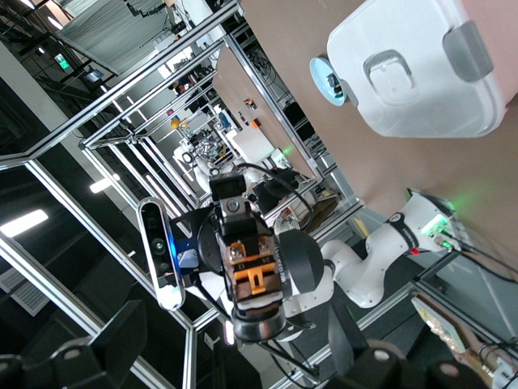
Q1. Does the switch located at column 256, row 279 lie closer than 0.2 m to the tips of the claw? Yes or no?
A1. Yes.

